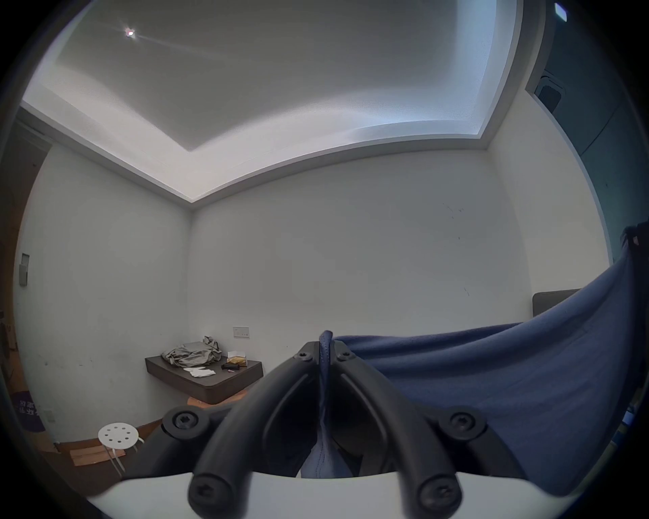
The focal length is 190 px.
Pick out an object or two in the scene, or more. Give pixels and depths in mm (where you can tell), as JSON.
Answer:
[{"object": "crumpled grey cloth", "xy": [190, 354], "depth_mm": 1194}, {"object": "shirt", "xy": [492, 380]}]

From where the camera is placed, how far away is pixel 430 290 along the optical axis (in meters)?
1.197

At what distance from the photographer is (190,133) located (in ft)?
3.963

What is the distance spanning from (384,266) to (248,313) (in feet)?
3.807

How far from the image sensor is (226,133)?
1.330 metres

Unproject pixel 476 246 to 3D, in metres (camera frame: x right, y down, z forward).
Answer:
(1.131, -0.100, 1.148)

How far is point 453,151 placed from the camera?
51.22 inches

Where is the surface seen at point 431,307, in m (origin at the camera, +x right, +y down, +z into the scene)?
(0.737, 0.326, 1.173)

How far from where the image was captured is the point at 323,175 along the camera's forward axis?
156.2cm

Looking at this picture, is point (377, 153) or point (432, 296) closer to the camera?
point (432, 296)

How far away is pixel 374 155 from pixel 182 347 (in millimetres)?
2275

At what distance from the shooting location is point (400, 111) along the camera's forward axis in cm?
126.6

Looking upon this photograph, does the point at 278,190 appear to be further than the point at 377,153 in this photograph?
Yes

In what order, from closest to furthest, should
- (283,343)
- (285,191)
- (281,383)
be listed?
(281,383) < (283,343) < (285,191)

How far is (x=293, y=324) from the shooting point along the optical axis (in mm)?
1400

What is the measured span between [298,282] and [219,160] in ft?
4.907

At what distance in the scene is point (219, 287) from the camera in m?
1.633

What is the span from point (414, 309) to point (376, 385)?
1.317 m
